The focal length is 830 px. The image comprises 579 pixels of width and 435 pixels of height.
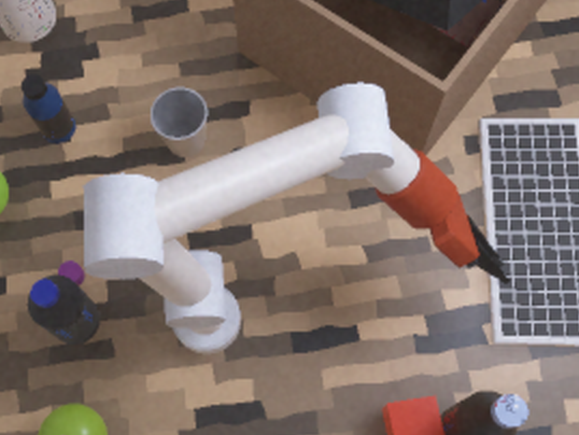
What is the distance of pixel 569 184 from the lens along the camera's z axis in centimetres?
110.0

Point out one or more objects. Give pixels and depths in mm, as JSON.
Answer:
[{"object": "cup", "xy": [179, 121], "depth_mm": 1134}]

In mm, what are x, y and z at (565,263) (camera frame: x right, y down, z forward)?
(340, 57, 1066)

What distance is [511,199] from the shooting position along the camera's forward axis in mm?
1093

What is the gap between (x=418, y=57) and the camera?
1.176m

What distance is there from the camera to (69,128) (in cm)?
112.1

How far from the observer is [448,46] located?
46.49 inches

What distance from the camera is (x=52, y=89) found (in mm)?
1053

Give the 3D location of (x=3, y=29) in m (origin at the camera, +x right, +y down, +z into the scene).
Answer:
(-0.413, -0.272, 1.170)

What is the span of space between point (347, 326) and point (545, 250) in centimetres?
26.4

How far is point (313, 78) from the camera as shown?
3.603 feet

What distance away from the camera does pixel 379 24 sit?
1.192 m
